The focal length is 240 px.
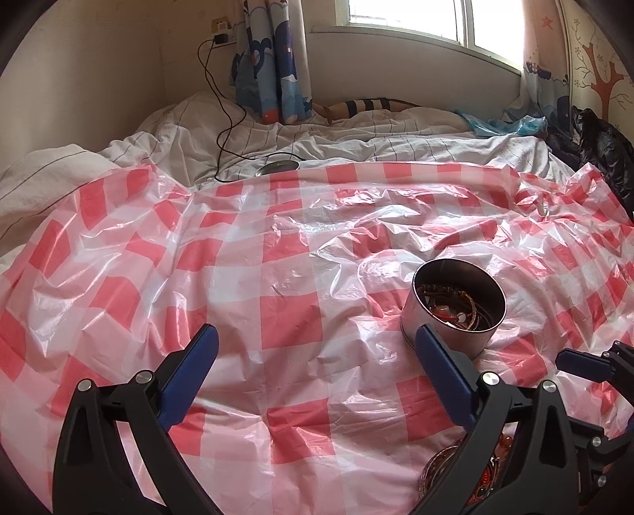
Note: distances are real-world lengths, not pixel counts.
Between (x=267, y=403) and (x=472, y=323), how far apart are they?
7.87 inches

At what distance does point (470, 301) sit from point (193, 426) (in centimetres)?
28.4

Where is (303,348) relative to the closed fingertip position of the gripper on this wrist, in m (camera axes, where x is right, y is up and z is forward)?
(-0.010, -0.044, 0.073)

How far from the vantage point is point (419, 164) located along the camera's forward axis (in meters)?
0.437

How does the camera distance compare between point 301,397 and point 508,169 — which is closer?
point 301,397

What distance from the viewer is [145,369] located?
0.585ft

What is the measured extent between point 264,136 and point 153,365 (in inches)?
25.64

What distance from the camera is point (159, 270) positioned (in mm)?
262

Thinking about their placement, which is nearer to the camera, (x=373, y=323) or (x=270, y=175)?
(x=373, y=323)

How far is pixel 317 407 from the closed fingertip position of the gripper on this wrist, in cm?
8.9

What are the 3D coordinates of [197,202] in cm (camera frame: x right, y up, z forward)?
(-22.6, 10.7, 42.4)

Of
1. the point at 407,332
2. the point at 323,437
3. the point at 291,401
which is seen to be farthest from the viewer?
the point at 407,332

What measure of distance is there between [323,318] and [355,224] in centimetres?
17.0

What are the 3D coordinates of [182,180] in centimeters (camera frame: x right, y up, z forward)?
(-32.2, 18.8, 51.2)

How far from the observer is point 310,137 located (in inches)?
25.28

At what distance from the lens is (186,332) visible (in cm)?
21.4

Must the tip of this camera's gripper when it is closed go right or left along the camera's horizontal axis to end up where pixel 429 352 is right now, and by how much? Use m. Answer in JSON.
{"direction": "right", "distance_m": 0.051}

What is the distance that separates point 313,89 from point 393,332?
0.940m

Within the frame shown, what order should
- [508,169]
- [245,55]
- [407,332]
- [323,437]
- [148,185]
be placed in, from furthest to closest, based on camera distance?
[245,55] > [508,169] > [148,185] > [407,332] > [323,437]

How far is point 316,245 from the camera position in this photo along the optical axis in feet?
0.981

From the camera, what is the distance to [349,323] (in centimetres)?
22.0

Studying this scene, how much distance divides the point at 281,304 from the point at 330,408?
0.107 m

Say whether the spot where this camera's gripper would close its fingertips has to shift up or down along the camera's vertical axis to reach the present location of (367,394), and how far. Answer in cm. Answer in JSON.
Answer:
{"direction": "down", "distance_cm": 7.3}

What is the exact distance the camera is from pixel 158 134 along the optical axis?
449 mm

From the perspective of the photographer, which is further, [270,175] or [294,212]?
[270,175]

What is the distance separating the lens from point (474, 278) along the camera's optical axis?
22.0cm

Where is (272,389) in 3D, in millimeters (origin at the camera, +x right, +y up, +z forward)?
(-36, -112, 184)
